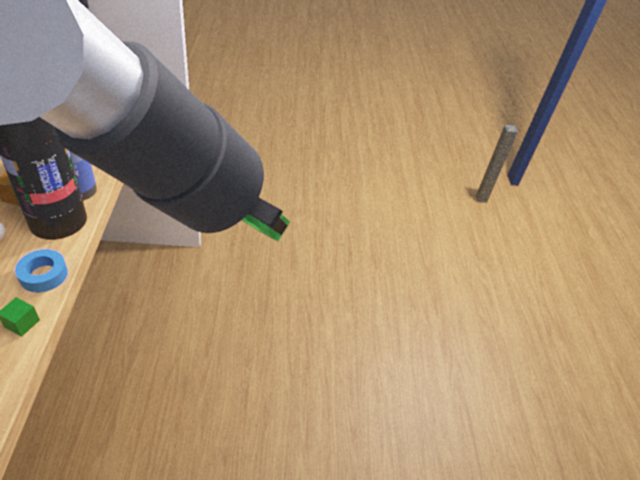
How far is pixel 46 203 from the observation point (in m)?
0.67

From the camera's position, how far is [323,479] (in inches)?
47.06

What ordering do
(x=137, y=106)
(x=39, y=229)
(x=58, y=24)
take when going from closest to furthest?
(x=58, y=24) → (x=137, y=106) → (x=39, y=229)

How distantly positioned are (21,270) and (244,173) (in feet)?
1.45

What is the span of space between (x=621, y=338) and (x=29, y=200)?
5.197ft

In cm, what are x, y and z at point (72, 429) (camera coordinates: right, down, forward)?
(-56.7, 43.4, 121.5)

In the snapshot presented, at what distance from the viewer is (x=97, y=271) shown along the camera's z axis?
154.2 cm

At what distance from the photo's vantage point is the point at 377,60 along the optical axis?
265.6 centimetres

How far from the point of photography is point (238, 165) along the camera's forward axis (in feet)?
1.14

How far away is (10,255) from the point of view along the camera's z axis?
2.271ft

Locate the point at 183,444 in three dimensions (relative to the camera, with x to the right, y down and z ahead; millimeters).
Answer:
(-313, 469, 1218)

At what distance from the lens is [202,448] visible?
1.22 m

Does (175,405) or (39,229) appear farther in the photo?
(175,405)

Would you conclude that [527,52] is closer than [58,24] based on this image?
No

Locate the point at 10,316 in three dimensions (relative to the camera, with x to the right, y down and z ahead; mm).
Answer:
(-348, 86, 597)

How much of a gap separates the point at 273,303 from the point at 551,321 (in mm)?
830

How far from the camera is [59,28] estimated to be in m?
0.21

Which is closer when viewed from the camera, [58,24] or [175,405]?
[58,24]

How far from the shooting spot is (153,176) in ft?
1.00

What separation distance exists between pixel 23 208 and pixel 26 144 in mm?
112

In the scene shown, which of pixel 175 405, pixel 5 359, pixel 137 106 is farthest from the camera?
pixel 175 405

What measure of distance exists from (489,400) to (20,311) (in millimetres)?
1151

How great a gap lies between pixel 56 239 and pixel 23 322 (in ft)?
0.49
